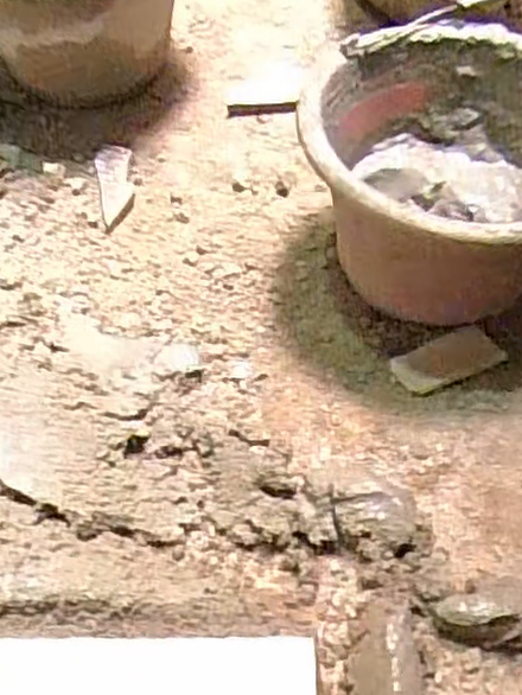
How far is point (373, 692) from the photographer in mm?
452

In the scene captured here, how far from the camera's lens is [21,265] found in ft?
2.293

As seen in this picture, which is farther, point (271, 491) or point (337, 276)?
point (337, 276)

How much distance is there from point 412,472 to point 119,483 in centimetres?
21.1

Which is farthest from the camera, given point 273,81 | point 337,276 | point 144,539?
point 273,81

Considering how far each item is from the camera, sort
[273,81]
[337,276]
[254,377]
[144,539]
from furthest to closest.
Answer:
[273,81], [337,276], [254,377], [144,539]

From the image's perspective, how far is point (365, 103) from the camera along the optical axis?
0.666 m

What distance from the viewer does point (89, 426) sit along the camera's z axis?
0.573 m

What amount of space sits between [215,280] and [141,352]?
0.114 metres

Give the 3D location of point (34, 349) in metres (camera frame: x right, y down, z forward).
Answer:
(-0.180, 0.002, 0.627)

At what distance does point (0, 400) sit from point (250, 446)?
191 millimetres

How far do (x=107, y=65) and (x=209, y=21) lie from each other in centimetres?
19.1

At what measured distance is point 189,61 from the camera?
2.812ft

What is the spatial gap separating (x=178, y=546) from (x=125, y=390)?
133mm

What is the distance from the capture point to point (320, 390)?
615 mm

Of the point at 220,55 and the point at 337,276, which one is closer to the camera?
the point at 337,276

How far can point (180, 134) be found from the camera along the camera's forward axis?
2.577 ft

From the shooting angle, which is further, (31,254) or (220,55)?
(220,55)

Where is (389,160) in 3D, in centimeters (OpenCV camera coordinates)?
(11.4, -16.5, 70.2)

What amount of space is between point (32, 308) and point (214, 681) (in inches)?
13.94

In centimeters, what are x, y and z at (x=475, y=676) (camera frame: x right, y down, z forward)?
(13.3, 20.5, 47.8)

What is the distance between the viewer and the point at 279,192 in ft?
2.507

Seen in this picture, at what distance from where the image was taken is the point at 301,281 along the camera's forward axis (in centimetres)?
69.8
